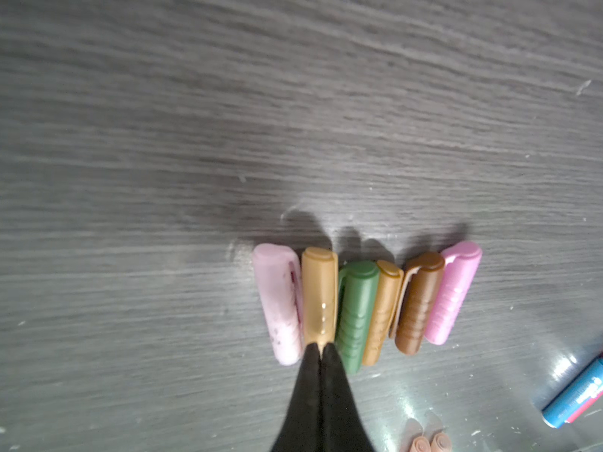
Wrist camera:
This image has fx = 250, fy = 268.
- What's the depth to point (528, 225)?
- around 12.1 cm
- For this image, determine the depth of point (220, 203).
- around 8.7 cm
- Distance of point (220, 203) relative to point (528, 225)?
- around 14.8 cm
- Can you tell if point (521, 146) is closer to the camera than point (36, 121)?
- no
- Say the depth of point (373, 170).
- around 9.1 cm
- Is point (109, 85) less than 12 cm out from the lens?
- yes
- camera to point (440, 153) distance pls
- around 9.2 cm
